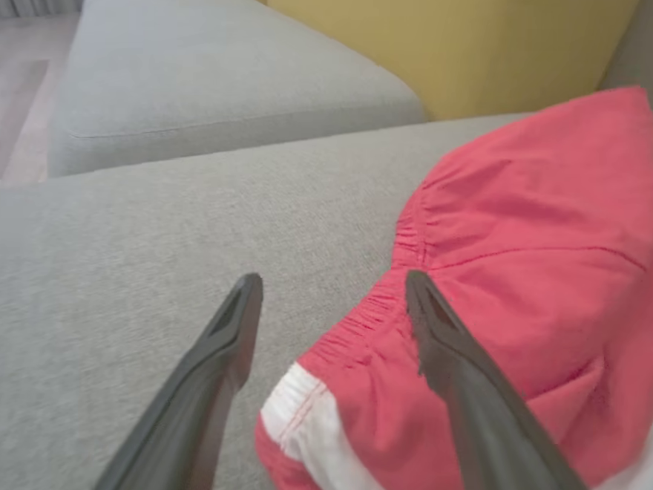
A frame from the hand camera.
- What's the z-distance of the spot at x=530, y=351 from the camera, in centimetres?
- ~12.2 cm
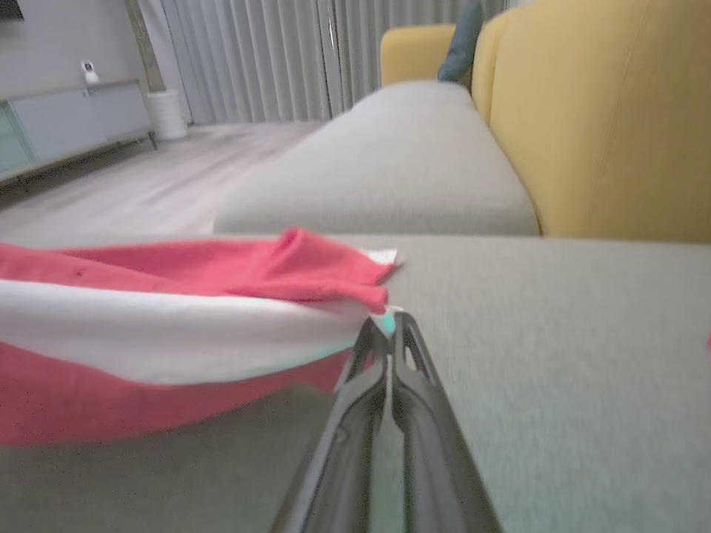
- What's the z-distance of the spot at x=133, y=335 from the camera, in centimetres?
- ~11.0 cm
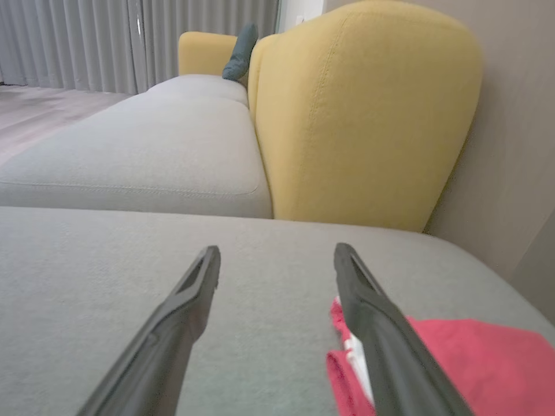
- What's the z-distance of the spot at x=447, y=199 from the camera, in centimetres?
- ~55.7 cm
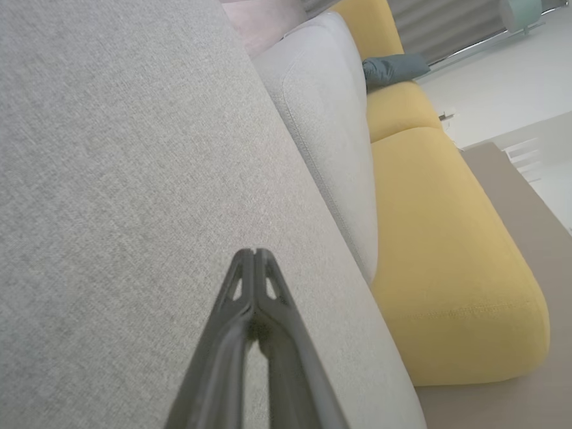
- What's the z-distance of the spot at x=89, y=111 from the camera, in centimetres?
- ~14.9 cm
